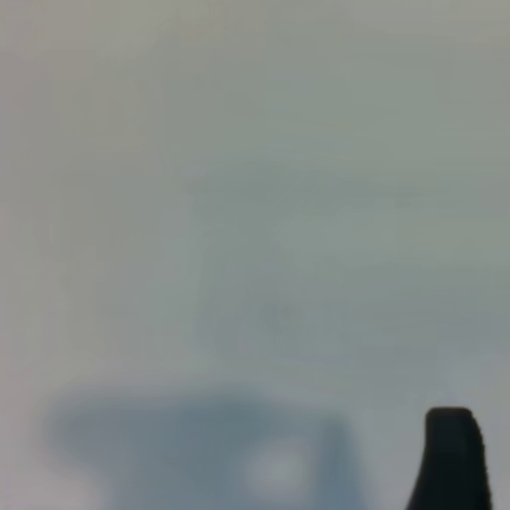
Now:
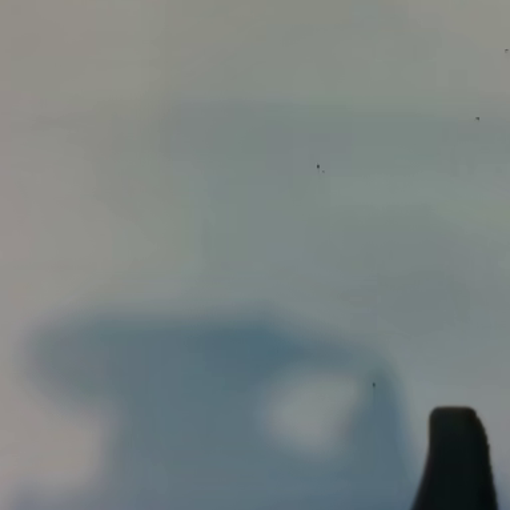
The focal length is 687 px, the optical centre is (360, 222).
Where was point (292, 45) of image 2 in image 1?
[310, 211]
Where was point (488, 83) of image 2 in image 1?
[468, 234]
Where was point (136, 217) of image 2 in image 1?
[193, 364]
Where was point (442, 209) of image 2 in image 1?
[436, 345]
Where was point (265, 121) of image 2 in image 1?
[292, 277]
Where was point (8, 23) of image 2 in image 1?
[84, 204]
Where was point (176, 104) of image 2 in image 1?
[220, 266]
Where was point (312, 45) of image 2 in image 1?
[326, 210]
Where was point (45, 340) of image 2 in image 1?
[128, 471]
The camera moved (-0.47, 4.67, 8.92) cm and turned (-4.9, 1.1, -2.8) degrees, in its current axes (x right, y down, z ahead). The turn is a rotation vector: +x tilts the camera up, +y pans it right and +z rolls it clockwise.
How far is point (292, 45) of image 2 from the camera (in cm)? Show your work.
In image 1: (310, 211)
Lens distortion: small
Corrected for the turn = (310, 211) rotated by (4.9, -1.1, 2.8) degrees = (298, 149)
Disparity in y = 149 - 45 = 104 px
Pixels from centre = 149 - 222 = -73 px
Depth = (focal length * move down - pixels from centre * move ahead) / disparity = (687 * 4.67 - (-73) * 8.92) / 104 = (3208.29 - (-651.16)) / 104 = 3859.45 / 104 = 37.1 cm
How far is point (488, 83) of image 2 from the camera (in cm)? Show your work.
In image 1: (468, 234)
Lens distortion: small
Corrected for the turn = (468, 234) rotated by (4.9, -1.1, 2.8) degrees = (455, 180)
Disparity in y = 180 - 83 = 97 px
Pixels from centre = 180 - 222 = -42 px
Depth = (focal length * move down - pixels from centre * move ahead) / disparity = (687 * 4.67 - (-42) * 8.92) / 97 = (3208.29 - (-374.64)) / 97 = 3582.93 / 97 = 36.9 cm
